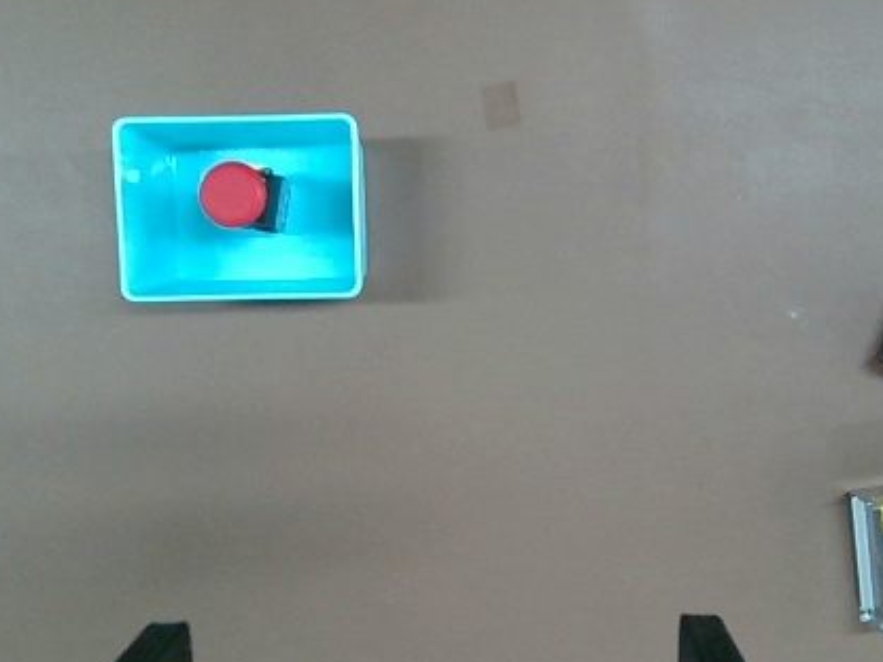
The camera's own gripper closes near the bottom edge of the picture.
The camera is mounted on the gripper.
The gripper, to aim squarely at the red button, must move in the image up.
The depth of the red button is 47 centimetres.
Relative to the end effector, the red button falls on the left.
